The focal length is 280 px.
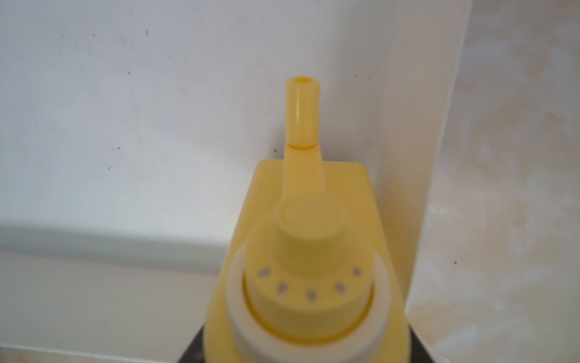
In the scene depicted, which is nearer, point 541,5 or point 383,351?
point 383,351

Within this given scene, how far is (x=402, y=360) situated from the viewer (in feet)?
0.21

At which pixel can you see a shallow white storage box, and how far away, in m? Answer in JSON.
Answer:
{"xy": [102, 46], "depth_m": 0.122}

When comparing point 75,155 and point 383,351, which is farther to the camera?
point 75,155

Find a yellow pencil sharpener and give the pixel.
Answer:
(305, 301)

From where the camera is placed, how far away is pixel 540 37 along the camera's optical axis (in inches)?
4.25

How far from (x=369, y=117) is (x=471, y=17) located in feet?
0.18

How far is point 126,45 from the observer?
122 millimetres

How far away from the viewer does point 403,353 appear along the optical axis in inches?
2.55

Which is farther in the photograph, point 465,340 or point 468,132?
point 465,340

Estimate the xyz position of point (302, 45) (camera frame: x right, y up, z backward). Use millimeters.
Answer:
(5, 53, -115)

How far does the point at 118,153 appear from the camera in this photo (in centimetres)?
13.8

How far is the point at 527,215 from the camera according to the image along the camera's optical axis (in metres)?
0.13

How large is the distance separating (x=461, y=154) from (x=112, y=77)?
0.526 ft

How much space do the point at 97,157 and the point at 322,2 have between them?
12.3 cm

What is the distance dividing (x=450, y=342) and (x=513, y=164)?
98 mm

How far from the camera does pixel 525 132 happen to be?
0.396 feet

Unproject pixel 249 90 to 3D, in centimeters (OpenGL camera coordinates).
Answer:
(-1.7, 3.8, -12.3)

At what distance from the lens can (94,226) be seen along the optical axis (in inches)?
6.01
